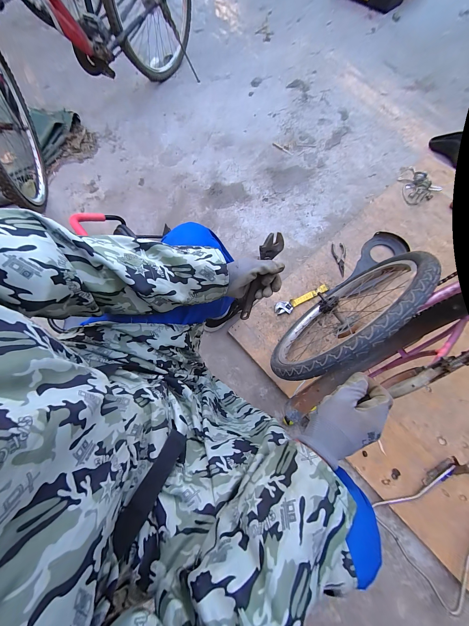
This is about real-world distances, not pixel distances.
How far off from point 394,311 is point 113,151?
59.78 inches

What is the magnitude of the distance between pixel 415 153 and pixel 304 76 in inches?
32.69

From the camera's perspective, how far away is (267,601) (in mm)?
215

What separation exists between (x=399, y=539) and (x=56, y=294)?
1047 millimetres

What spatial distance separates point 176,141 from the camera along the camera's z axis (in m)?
1.220

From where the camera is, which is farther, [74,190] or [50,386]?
[74,190]

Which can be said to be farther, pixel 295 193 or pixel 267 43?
pixel 267 43

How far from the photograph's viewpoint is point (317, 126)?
122.1cm

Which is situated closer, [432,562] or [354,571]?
[354,571]

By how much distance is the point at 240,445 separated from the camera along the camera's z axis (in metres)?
0.405

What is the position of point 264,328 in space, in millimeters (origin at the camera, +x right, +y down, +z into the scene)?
(117, 59, 883)

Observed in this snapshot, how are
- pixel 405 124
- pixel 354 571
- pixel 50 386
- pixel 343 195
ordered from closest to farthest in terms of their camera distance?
pixel 50 386
pixel 354 571
pixel 343 195
pixel 405 124

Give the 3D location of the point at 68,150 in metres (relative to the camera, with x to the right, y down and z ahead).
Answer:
(-0.889, -0.869, 1.220)

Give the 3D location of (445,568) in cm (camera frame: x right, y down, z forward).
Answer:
(58.0, 70.2, 62.5)

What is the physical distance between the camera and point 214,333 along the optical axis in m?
0.900

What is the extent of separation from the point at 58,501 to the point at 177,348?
327 mm

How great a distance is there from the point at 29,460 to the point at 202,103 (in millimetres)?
1811

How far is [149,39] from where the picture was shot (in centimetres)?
128.4

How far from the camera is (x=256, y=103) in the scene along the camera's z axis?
1315 millimetres

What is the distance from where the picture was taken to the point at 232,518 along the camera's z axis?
0.907 feet

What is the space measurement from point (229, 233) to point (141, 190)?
0.521 m

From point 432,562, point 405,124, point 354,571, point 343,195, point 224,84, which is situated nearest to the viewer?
point 354,571

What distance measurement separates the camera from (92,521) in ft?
0.599
